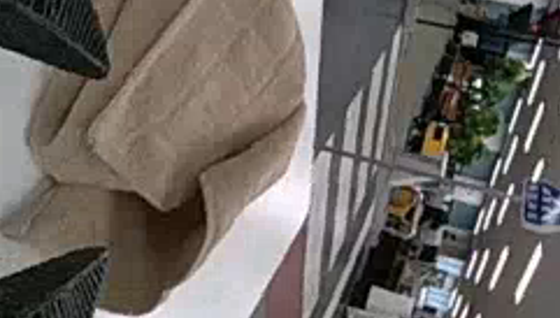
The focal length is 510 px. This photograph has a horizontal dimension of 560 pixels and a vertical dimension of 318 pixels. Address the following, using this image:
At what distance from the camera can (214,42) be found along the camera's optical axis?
0.937 ft

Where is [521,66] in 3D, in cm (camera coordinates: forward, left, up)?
(1239.0, -602.6, 232.0)

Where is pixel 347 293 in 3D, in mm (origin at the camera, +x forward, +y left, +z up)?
(7787, -1048, -2097)

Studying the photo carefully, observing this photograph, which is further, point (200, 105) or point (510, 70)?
point (510, 70)

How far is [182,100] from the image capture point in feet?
0.914

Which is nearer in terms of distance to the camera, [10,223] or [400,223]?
[10,223]

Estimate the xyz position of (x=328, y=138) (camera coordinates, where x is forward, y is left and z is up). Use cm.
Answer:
(437.0, -42.4, 18.1)

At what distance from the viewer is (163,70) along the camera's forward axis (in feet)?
0.871

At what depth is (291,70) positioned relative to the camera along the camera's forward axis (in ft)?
1.029

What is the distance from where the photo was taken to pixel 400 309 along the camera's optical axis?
325.94 inches

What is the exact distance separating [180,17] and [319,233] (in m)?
4.915

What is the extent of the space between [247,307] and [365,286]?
27.908 ft

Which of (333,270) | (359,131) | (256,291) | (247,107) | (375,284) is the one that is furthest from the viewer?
(375,284)

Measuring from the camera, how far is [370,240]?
8.778 metres

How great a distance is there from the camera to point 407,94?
8.416m

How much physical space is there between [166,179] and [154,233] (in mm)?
93

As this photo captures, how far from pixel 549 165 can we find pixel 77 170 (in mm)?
9496

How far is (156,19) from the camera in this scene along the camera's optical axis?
11.75 inches

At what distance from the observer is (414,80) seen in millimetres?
8732

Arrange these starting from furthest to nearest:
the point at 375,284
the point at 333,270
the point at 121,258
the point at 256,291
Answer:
the point at 375,284, the point at 333,270, the point at 256,291, the point at 121,258

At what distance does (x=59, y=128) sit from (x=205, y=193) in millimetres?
95

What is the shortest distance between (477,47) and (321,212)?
31.361 ft

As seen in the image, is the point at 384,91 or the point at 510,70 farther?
the point at 510,70
